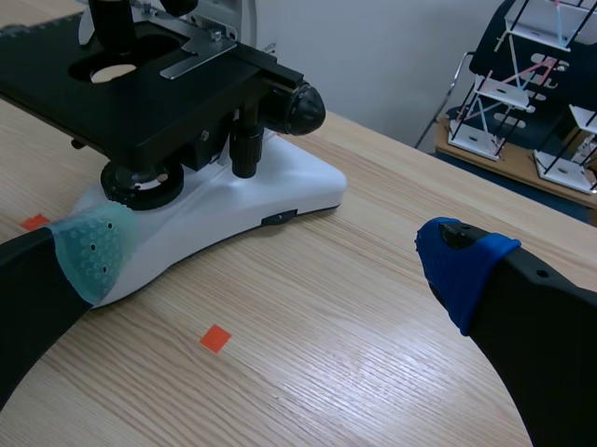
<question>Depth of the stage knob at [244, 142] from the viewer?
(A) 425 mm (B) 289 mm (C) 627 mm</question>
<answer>(B)</answer>
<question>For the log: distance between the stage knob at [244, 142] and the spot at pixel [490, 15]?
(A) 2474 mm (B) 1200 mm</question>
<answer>(B)</answer>
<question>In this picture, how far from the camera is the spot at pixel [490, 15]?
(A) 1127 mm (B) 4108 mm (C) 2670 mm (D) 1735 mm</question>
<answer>(A)</answer>
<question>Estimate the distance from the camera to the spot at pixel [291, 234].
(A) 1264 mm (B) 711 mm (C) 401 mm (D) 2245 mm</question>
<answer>(C)</answer>
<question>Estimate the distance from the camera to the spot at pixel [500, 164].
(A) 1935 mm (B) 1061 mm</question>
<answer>(B)</answer>
